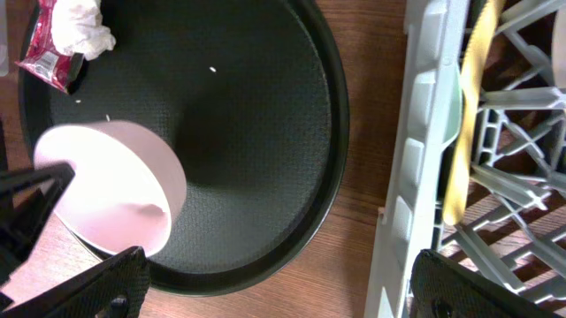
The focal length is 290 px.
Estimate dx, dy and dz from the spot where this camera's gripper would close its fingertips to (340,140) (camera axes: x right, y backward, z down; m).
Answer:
(0.050, -0.145, -0.049)

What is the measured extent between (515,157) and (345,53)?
15.6 cm

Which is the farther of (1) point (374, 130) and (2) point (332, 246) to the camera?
(2) point (332, 246)

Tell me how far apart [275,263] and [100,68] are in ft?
0.913

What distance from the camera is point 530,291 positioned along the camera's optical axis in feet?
0.765

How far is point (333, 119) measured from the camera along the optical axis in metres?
0.250

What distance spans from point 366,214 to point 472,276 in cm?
19.7

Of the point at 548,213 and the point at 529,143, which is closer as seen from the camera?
the point at 529,143

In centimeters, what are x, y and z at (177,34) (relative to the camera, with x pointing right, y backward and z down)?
(-10.1, -27.9, -12.1)

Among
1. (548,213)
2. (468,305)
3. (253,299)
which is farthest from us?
(253,299)

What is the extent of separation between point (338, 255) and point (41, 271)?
0.409 m

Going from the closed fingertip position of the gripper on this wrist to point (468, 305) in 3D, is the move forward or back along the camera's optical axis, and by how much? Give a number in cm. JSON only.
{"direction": "back", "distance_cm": 2.6}

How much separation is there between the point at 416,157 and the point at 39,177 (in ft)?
0.906

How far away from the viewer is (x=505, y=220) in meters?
0.233

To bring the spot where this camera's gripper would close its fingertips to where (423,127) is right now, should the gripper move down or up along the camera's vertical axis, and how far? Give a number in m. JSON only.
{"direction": "up", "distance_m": 0.054}

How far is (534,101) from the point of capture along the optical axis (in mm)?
152

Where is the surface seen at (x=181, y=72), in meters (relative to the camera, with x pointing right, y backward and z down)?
(-0.098, -0.284, -0.085)

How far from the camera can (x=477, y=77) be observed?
20.1 centimetres

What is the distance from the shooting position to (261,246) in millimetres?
294

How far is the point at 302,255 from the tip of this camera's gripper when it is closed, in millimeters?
206

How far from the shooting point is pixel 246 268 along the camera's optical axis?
29.9cm

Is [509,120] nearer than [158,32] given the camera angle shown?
Yes

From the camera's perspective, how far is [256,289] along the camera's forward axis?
30.9cm

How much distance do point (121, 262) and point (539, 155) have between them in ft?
0.861

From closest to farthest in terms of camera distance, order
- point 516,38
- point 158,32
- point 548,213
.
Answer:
point 516,38 → point 548,213 → point 158,32

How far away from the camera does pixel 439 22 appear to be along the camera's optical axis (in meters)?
0.170

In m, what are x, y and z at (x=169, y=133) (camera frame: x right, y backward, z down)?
(-0.116, -0.300, -0.026)
